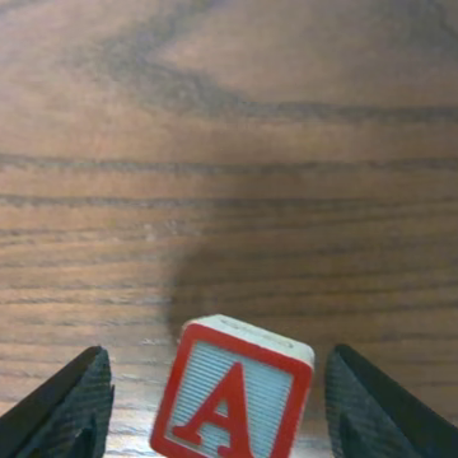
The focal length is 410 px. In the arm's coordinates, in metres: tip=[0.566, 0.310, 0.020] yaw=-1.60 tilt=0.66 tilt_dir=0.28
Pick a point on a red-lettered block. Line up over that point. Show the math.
Red-lettered block: pixel (235, 393)
Spot straight below the gripper: (212, 378)
Error right in the picture ≈ 0.006 m
Error up in the picture ≈ -0.002 m
Picture right, in the arm's axes = (cos(yaw), sin(yaw)) = (cos(-1.60), sin(-1.60)) = (-0.029, -1.000)
Picture up, in the arm's axes = (-sin(yaw), cos(yaw)) = (1.000, -0.029)
Move = error right * picture right + error up * picture up = 0.006 * (-0.029, -1.000) + (-0.002) * (1.000, -0.029) = (-0.002, -0.006) m
Target = tip + move = (0.566, 0.310) + (-0.002, -0.006) = (0.564, 0.304) m
Length of the move = sqrt((-0.002)^2 + (-0.006)^2) = 0.006 m
Lined up before moving (within 0.02 m)? 0.006 < 0.02, so yes
